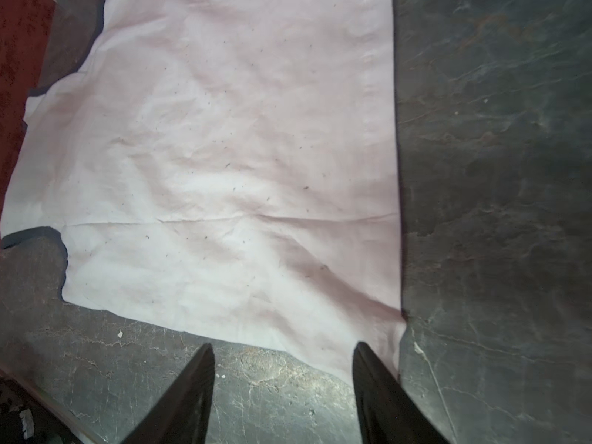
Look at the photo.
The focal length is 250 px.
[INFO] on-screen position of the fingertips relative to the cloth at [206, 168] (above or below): below
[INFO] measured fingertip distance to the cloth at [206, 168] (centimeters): 23
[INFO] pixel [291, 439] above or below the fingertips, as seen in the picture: below
